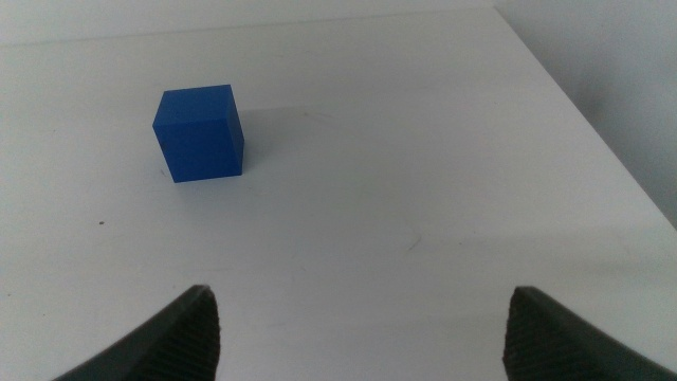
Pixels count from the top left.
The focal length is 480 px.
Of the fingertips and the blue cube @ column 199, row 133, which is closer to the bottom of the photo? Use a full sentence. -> The fingertips are closer to the bottom edge than the blue cube @ column 199, row 133.
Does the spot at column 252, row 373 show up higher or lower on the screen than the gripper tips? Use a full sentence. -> The spot at column 252, row 373 is lower in the 2D image.
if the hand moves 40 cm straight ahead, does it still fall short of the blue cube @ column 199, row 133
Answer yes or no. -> No.
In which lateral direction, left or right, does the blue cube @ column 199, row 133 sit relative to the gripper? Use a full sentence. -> For alignment with the blue cube @ column 199, row 133, the direction of travel is left.
